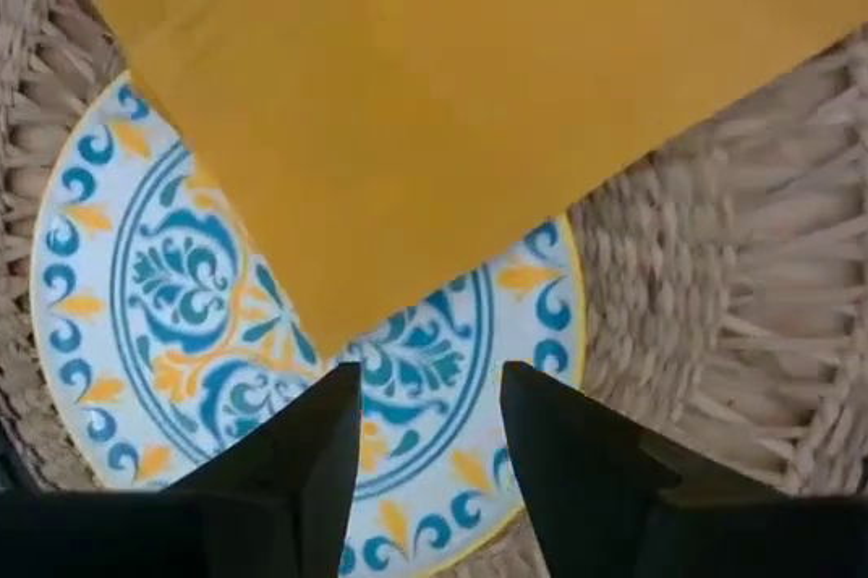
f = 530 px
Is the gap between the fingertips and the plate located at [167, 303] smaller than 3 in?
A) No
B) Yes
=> A) No
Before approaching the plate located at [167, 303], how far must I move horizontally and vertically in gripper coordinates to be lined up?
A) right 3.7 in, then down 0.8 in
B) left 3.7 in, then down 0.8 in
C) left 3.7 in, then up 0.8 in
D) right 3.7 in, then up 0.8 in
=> B) left 3.7 in, then down 0.8 in
